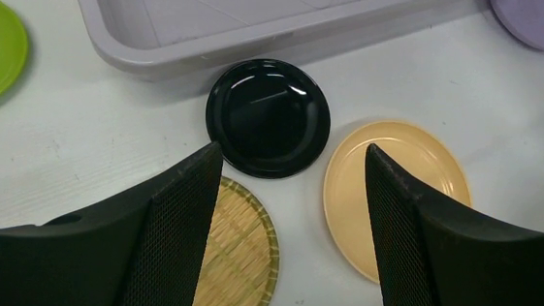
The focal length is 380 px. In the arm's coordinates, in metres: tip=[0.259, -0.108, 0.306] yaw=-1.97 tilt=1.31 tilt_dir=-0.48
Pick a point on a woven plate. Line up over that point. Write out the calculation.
Woven plate: pixel (239, 277)
Spot straight below the gripper: (226, 226)
Error right in the picture ≈ 0.017 m
Error up in the picture ≈ -0.049 m
Picture right, in the arm's axes = (cos(yaw), sin(yaw)) = (cos(-1.97), sin(-1.97)) = (-0.389, -0.921)
Picture up, in the arm's axes = (-sin(yaw), cos(yaw)) = (0.921, -0.389)
Move = error right * picture right + error up * picture up = 0.017 * (-0.389, -0.921) + (-0.049) * (0.921, -0.389) = (-0.052, 0.003) m
New position = tip + move = (0.259, -0.108) + (-0.052, 0.003) = (0.207, -0.105) m
Length of the move = sqrt((-0.052)^2 + 0.003^2) = 0.052 m
Lined up before moving (within 0.02 m)? 0.052 >= 0.02, so no
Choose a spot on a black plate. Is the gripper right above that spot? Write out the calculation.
Black plate: pixel (269, 112)
Spot straight below the gripper: (226, 226)
Error right in the picture ≈ 0.039 m
Error up in the picture ≈ 0.135 m
Picture right, in the arm's axes = (cos(yaw), sin(yaw)) = (cos(-1.97), sin(-1.97)) = (-0.389, -0.921)
Picture up, in the arm's axes = (-sin(yaw), cos(yaw)) = (0.921, -0.389)
Move = error right * picture right + error up * picture up = 0.039 * (-0.389, -0.921) + 0.135 * (0.921, -0.389) = (0.109, -0.088) m
New position = tip + move = (0.259, -0.108) + (0.109, -0.088) = (0.368, -0.196) m
Length of the move = sqrt(0.109^2 + (-0.088)^2) = 0.140 m
Lined up (within 0.02 m)? 0.140 >= 0.02, so no
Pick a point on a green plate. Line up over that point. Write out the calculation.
Green plate: pixel (12, 40)
Spot straight below the gripper: (226, 226)
Error right in the picture ≈ -0.246 m
Error up in the picture ≈ 0.183 m
Picture right, in the arm's axes = (cos(yaw), sin(yaw)) = (cos(-1.97), sin(-1.97)) = (-0.389, -0.921)
Picture up, in the arm's axes = (-sin(yaw), cos(yaw)) = (0.921, -0.389)
Move = error right * picture right + error up * picture up = -0.246 * (-0.389, -0.921) + 0.183 * (0.921, -0.389) = (0.264, 0.155) m
New position = tip + move = (0.259, -0.108) + (0.264, 0.155) = (0.523, 0.047) m
Length of the move = sqrt(0.264^2 + 0.155^2) = 0.306 m
Lined up before moving (within 0.02 m)? 0.306 >= 0.02, so no
